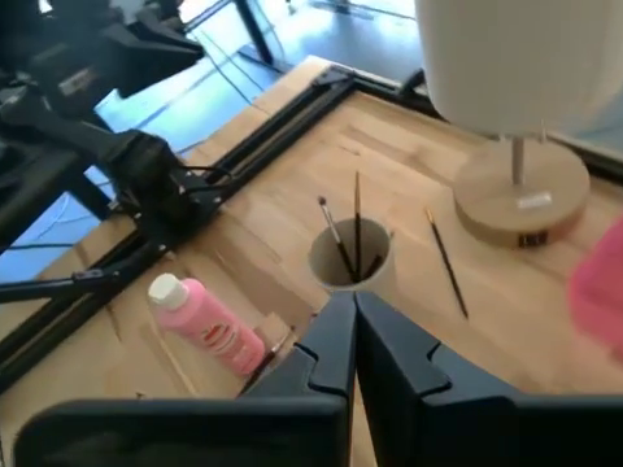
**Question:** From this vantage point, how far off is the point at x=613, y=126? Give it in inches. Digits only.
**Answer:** 63

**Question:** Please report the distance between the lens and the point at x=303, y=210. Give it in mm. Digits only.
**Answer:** 599

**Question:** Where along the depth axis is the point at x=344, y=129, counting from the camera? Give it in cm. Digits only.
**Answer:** 67

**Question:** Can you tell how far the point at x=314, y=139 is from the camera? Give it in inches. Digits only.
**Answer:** 27

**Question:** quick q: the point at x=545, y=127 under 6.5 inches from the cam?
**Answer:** Nope.

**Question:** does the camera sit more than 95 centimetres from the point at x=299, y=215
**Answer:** Nope.

